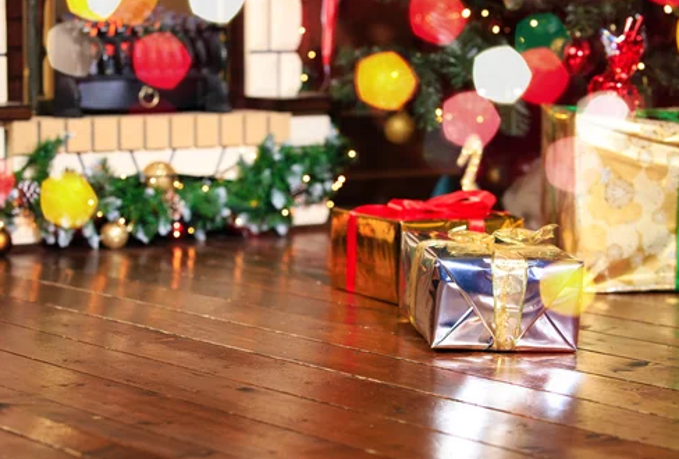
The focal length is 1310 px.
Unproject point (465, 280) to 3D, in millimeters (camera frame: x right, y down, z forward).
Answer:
(276, 111, 2860)

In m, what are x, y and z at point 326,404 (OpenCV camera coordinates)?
(-0.02, 0.33, 2.45)

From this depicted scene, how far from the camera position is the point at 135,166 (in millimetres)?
4585

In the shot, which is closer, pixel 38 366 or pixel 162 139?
pixel 38 366

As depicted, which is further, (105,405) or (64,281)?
(64,281)

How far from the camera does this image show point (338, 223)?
3641 mm

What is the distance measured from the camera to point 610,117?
11.8ft

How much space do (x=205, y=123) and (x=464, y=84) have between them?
3.07 feet

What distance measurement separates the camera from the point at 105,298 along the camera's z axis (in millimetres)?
3495

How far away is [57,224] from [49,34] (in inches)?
25.7

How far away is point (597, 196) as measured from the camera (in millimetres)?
3579

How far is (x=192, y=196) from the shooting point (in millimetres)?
4568

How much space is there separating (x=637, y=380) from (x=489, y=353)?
1.21 ft

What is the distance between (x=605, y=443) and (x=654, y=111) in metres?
1.79

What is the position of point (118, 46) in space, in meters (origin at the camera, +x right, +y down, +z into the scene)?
(-0.76, -0.63, 4.52)

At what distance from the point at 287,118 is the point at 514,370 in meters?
2.28

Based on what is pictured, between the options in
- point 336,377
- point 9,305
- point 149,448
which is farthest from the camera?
point 9,305

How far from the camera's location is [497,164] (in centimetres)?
525

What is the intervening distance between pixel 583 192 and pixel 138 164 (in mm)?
1714

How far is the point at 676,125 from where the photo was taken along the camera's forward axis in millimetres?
3604

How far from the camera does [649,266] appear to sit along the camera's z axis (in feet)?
12.0

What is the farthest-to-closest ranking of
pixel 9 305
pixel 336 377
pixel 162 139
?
pixel 162 139
pixel 9 305
pixel 336 377

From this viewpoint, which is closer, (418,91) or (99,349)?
(99,349)
